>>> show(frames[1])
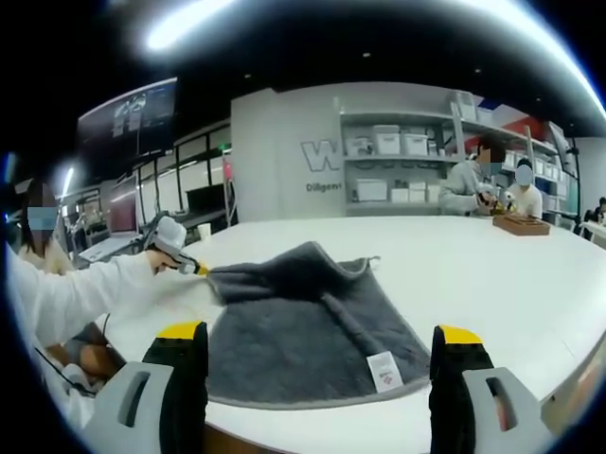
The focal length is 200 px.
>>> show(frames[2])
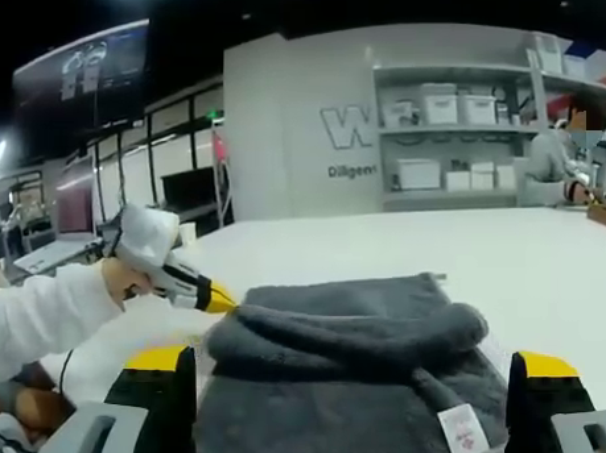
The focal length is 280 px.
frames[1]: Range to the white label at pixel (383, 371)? I'd say 0.2 m.
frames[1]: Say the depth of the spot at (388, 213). That's 2.6 m.
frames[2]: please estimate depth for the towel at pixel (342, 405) 0.2 m, roughly.
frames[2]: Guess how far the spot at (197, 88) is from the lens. I'd say 3.5 m.
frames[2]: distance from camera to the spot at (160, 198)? About 4.2 m.
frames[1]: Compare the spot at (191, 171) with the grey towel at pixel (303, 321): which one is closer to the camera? It's the grey towel at pixel (303, 321).
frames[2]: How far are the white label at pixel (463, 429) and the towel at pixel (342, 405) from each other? 0.1 m or so.
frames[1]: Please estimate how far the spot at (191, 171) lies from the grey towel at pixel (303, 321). Close to 4.5 m.
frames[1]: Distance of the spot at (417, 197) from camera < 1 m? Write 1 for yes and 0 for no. 0
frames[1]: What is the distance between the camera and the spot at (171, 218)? About 0.4 m.
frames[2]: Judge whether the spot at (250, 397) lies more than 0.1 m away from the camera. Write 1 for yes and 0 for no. 1
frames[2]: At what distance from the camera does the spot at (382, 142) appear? Around 2.7 m.
